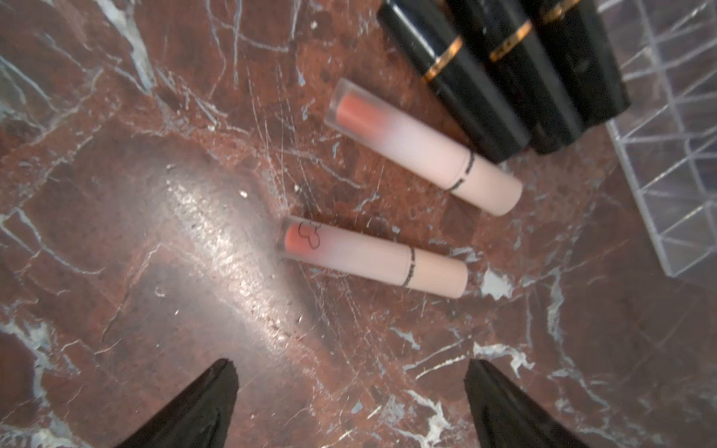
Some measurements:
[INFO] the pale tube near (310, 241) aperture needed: 18mm.
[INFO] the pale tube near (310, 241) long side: 91mm.
